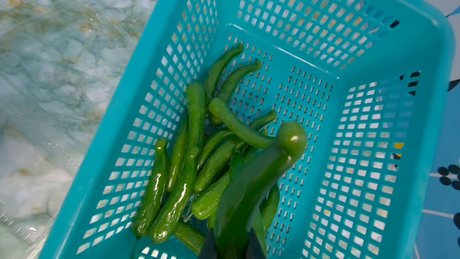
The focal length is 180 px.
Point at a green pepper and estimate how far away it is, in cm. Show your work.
Location: (152, 198)
Opposite edges: (139, 237), (167, 142)
Apparent span = sqrt((167 - 139)^2 + (237 - 142)^2) = 99 px
Physical span ≈ 9.6 cm
Depth = focal length * physical span / apparent span = 180 * 9.6 / 99 = 17.5 cm
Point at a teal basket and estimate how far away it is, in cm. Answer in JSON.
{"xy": [352, 46], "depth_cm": 22.9}
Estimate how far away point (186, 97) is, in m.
0.206
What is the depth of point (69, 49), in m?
0.222
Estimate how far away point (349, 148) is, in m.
0.230
